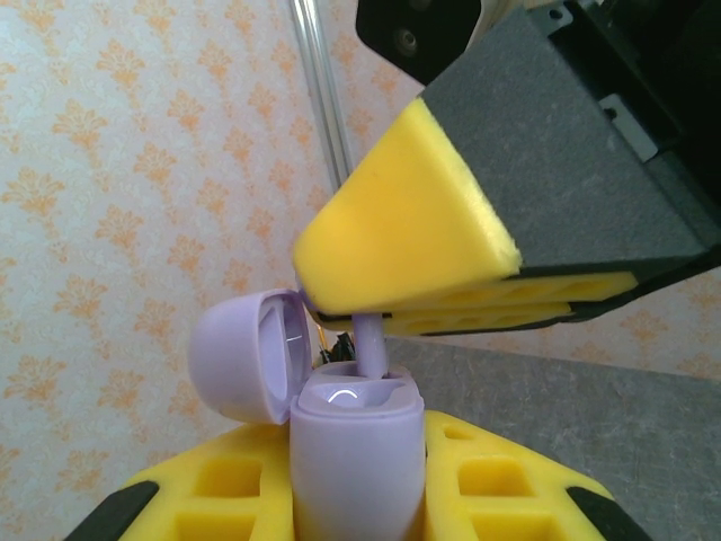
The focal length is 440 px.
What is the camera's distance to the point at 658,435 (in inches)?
19.55

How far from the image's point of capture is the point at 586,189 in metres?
0.07

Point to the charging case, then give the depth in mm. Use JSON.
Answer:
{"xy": [358, 462], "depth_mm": 57}

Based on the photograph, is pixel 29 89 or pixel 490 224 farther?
pixel 29 89

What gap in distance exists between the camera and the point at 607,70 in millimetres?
93

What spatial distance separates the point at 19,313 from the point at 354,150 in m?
0.57

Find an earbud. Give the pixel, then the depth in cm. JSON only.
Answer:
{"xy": [371, 347], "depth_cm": 8.3}

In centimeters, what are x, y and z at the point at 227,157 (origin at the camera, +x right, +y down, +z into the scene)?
(-19.1, -17.0, 65.8)

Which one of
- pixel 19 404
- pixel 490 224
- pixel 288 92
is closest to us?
pixel 490 224

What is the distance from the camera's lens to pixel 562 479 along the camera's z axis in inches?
2.45

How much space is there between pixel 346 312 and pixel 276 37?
0.77 meters

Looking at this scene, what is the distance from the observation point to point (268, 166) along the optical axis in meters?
0.72

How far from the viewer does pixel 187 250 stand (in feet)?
2.00

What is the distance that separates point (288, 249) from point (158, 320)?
254 millimetres

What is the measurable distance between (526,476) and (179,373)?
0.61m

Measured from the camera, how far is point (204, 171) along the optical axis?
2.063ft

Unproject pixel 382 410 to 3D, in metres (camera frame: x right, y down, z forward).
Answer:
(0.004, 0.019, 0.060)

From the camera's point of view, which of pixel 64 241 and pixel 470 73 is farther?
pixel 64 241

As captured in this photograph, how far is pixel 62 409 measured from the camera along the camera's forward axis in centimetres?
49.0
